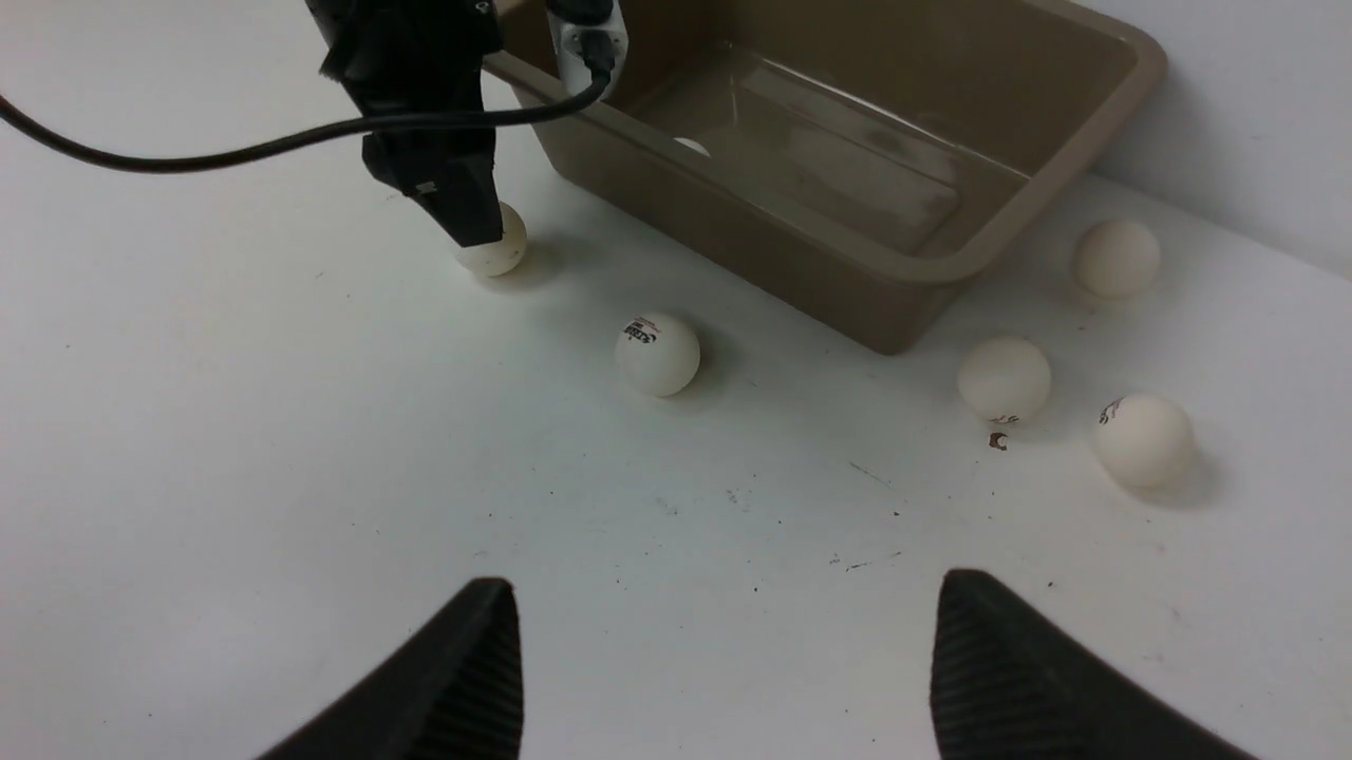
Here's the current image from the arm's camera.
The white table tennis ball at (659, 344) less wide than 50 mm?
Yep

